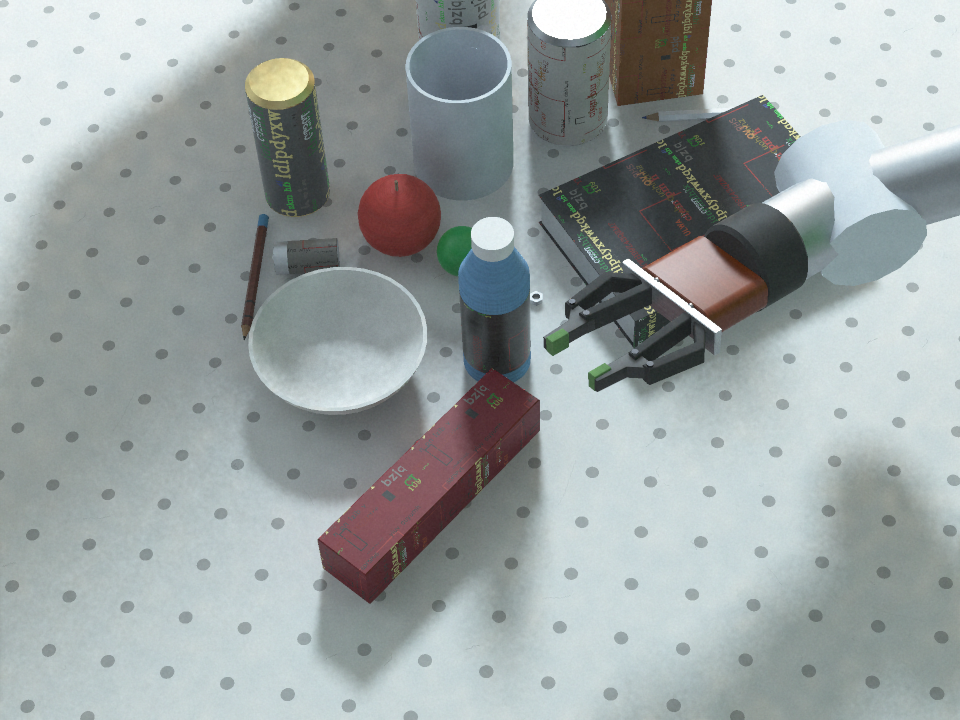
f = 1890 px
1. From this photo, how wide is the can at [288, 136]?
0.05 meters
2. Would you say the mug at [461, 131] is wider than 0.1 meters?
no
3. Could you tell me how long the mug at [461, 131] is in the real world?
0.14 meters
4. Please tell me the depth of the pencil at [254, 274] as seen from the camera.
1.48 meters
